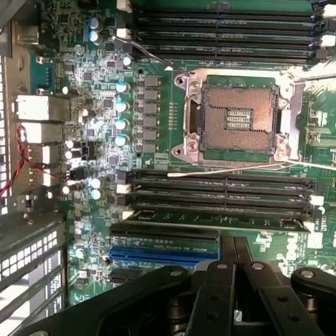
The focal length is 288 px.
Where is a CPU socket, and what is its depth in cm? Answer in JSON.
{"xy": [238, 121], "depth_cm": 22.5}
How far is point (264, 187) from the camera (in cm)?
22.9
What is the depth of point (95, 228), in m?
0.245
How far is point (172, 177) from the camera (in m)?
0.232
